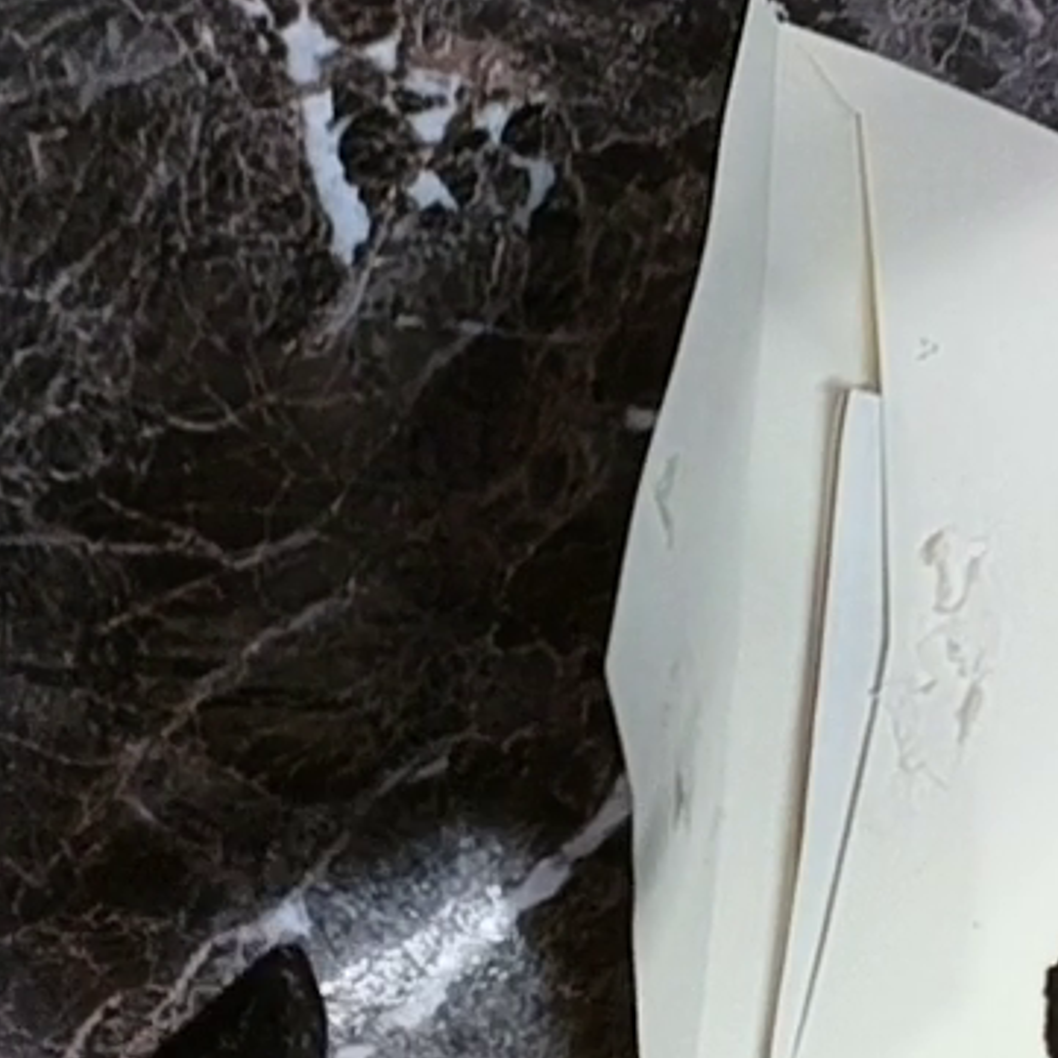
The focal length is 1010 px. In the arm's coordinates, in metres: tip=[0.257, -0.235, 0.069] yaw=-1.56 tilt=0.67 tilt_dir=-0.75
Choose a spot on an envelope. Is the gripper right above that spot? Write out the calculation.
Envelope: at (883, 640)
Going straight down, the gripper lands at: (503, 846)
Error right in the picture ≈ 0.070 m
Error up in the picture ≈ 0.026 m
Picture right, in the arm's axes = (cos(yaw), sin(yaw)) = (cos(-1.56), sin(-1.56)) = (0.011, -1.000)
Picture up, in the arm's axes = (-sin(yaw), cos(yaw)) = (1.000, 0.011)
Move = error right · picture right + error up · picture up = 0.070 · (0.011, -1.000) + 0.026 · (1.000, 0.011) = (0.027, -0.070) m
New position = tip + move = (0.257, -0.235) + (0.027, -0.070) = (0.284, -0.305) m
Length of the move = √(0.027² + (-0.070)²) = 0.075 m
Lined up (within 0.02 m)? 0.075 ≥ 0.02, so no
